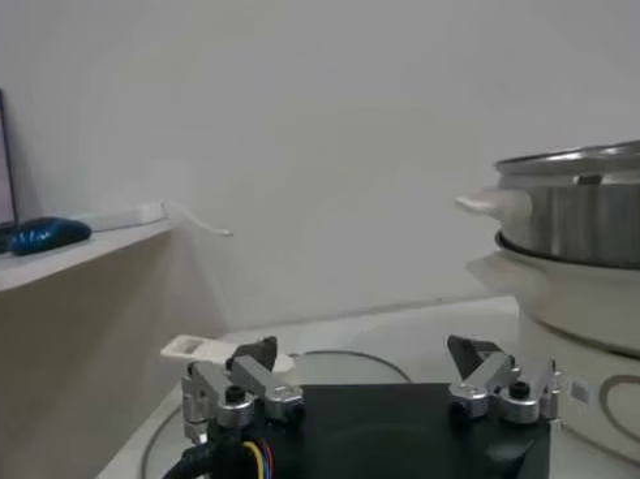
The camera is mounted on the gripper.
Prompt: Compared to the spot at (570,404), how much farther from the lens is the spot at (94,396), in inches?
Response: 19.8

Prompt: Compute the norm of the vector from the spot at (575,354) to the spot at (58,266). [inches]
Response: 19.2

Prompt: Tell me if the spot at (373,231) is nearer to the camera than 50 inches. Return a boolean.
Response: True

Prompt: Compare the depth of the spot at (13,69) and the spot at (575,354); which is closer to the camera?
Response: spot at (575,354)

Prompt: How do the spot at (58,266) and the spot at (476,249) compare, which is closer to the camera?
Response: spot at (58,266)

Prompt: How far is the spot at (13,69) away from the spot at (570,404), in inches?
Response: 34.6

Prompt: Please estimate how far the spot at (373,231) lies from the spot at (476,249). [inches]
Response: 6.6

